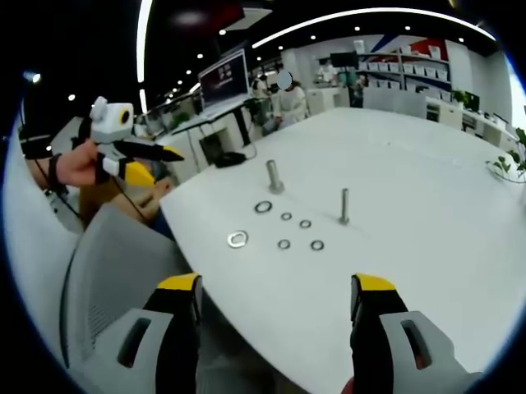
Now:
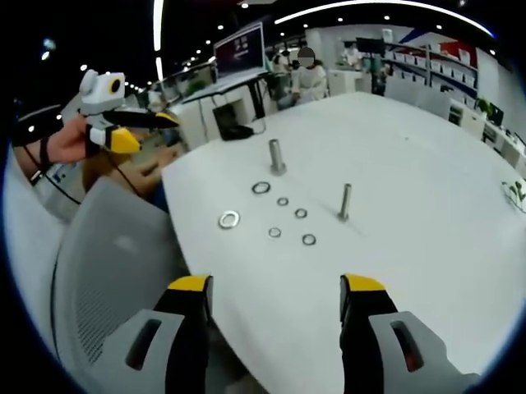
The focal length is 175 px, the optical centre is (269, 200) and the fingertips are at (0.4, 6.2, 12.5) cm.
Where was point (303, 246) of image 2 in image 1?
[312, 252]
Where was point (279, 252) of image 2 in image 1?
[290, 262]
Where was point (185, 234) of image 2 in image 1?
[195, 257]
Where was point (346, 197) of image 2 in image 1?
[345, 202]
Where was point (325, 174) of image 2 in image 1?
[321, 186]
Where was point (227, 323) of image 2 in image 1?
[250, 330]
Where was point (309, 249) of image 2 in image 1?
[318, 255]
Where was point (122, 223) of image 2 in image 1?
[132, 248]
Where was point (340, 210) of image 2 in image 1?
[341, 215]
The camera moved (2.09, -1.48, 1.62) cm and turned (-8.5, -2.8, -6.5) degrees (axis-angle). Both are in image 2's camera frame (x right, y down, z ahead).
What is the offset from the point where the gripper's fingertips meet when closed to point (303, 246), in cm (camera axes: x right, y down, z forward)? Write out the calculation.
Match in image 1: (312, 252)
Lens distortion: too large to triangulate
Estimated depth ≈ 21.3 cm
Right of the camera ≈ 4.4 cm
Down from the camera ≈ 5.8 cm
Offset = (right, down, depth) − fingertips = (4.4, 5.8, 21.3) − (0.4, 6.2, 12.5) = (4.0, -0.4, 8.8) cm
Between the fingers? no
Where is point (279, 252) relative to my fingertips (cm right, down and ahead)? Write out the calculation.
Match in image 1: (290, 262)
Lens distortion: small
With the camera's turn undone = (290, 262) rotated by (8.5, 2.8, 6.5) degrees = (292, 237)
Disparity in y = 237 − 252 = -15 px
Pixels from centre = 237 − 200 = 37 px
Depth = (focal length × move down − pixels from centre × move ahead) ÷ disparity = (175 × (-1.48) − 37 × 1.62) ÷ (-15) = (-259 − 59.94) ÷ (-15) = -318.94 ÷ (-15) = 21.3 cm
Right of the camera ≈ 1.3 cm
Down from the camera ≈ 6.6 cm
Offset = (right, down, depth) − fingertips = (1.3, 6.6, 21.3) − (0.4, 6.2, 12.5) = (0.9, 0.4, 8.8) cm
Between the fingers? no
